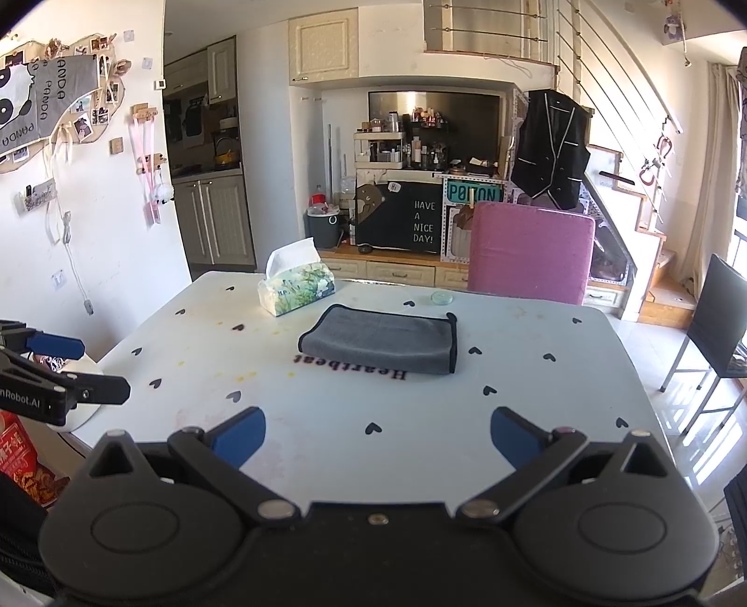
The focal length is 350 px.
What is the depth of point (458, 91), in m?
2.044
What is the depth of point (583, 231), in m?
1.766
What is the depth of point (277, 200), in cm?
234.1
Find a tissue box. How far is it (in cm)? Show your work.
Position in the image: (297, 287)
Edges: (260, 302), (332, 273)
Span in pixels = √((332 − 260)² + (302 − 273)²) = 78 px
True span ≈ 19.1 cm
Distance = focal length × true span ÷ span in pixels = 350 × 19.1 ÷ 78 = 85.7 cm
